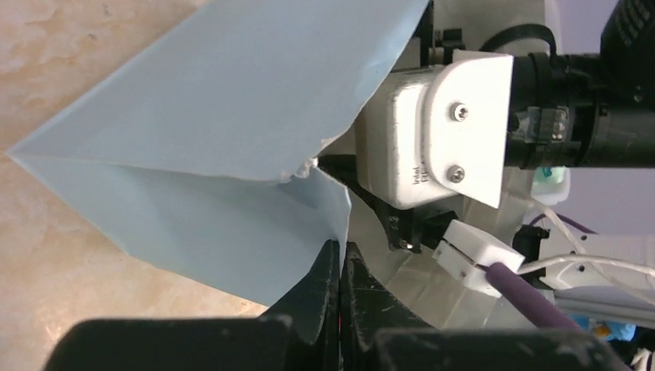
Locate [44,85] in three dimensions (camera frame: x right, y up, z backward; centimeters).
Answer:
(-20.9, 7.3, -29.7)

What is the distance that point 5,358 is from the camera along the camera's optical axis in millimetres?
272

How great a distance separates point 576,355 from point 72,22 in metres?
0.381

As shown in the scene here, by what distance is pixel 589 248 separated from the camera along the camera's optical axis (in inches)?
17.00

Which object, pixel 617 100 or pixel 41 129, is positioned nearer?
pixel 617 100

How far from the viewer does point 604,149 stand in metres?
0.175

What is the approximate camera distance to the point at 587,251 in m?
0.430

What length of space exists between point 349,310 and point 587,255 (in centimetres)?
44.4

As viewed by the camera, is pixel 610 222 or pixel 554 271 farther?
pixel 610 222

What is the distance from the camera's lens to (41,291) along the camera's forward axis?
0.940 feet

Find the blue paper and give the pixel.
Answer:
(222, 143)

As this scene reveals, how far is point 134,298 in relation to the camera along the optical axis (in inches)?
12.74

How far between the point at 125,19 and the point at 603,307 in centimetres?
89.9

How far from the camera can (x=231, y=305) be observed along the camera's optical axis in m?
0.376

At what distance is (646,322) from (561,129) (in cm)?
75.3

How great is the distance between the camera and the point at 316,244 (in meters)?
0.145

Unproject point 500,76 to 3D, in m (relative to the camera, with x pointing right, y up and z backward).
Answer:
(0.054, 0.034, -0.120)

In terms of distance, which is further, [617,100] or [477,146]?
[617,100]
